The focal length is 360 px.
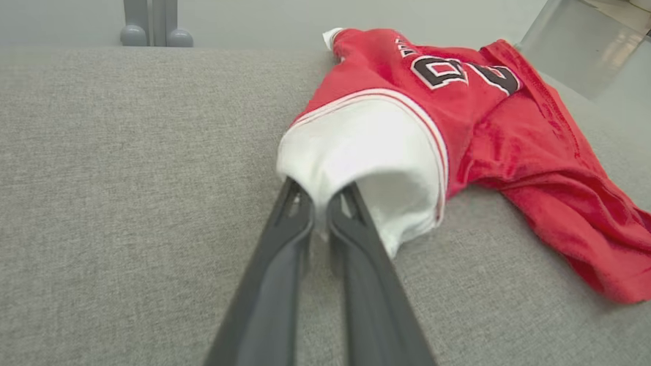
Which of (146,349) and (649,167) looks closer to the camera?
(146,349)

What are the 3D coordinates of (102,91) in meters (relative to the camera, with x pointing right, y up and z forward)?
(-0.148, 0.060, 0.225)

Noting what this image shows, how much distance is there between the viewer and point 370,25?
2.363 feet

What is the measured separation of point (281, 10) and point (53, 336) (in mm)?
607

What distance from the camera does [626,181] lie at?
1.110ft

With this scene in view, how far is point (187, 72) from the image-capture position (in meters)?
0.272

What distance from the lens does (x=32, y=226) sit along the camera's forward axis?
0.491ft

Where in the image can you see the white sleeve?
[367, 149]

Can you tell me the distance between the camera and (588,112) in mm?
446

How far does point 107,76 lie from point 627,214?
38.3 cm

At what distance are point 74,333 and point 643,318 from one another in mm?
303

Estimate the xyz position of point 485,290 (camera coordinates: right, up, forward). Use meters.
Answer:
(0.085, -0.057, 0.199)

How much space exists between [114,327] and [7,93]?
0.565ft

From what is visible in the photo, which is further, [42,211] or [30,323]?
[42,211]

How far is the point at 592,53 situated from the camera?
2.438 m

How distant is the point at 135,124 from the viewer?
8.26 inches

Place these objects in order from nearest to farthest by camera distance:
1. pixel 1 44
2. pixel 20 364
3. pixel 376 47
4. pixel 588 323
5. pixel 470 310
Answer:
1. pixel 20 364
2. pixel 470 310
3. pixel 588 323
4. pixel 376 47
5. pixel 1 44

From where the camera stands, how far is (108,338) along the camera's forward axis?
0.132 meters
